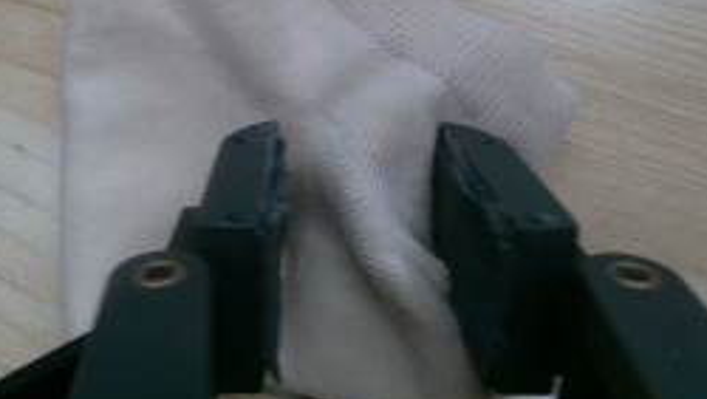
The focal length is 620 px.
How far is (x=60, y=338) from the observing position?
99 mm

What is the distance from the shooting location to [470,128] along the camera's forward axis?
94mm

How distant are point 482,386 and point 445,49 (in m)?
0.050

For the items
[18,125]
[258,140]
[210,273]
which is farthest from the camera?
[18,125]

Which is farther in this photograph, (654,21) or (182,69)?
(654,21)

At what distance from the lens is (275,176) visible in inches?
3.29

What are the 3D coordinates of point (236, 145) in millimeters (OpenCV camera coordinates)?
(-17, -8, 89)

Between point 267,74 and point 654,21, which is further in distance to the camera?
point 654,21

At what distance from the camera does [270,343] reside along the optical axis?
0.251 feet

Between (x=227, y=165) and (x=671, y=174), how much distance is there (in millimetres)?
87

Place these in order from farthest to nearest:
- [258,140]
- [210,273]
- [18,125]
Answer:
[18,125] → [258,140] → [210,273]

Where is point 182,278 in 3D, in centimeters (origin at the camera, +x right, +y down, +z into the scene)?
(-1.9, 0.9, 6.7)

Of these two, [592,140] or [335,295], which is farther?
[592,140]

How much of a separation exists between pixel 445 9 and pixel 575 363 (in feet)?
0.197

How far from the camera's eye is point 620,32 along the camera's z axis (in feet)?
0.442

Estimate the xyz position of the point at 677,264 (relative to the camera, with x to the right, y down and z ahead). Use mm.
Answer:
(57, 11, 114)

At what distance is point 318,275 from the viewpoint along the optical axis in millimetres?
88

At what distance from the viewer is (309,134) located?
92 millimetres

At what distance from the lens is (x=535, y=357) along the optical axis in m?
0.077

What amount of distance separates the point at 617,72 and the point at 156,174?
0.314 ft

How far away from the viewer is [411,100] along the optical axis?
3.68 inches

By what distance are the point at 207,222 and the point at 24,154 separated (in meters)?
0.067
